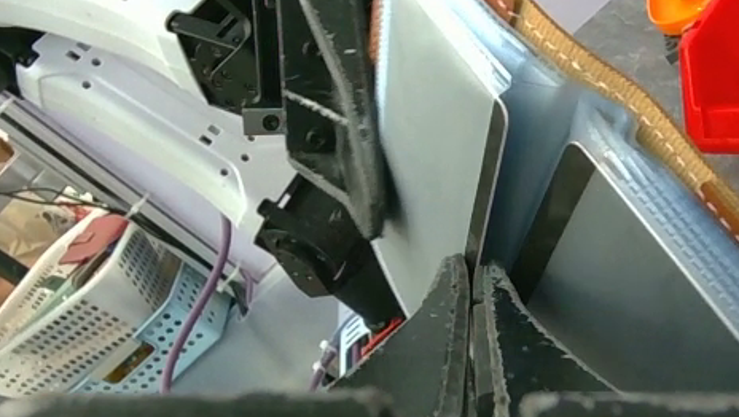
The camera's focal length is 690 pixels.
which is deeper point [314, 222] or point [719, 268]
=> point [314, 222]
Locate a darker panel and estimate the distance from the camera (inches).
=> [636, 285], 4.1 inches
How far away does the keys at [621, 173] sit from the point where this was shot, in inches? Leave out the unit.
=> not found
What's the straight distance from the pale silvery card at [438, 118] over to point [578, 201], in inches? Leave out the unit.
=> 1.7
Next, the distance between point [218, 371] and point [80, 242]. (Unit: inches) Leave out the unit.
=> 11.9
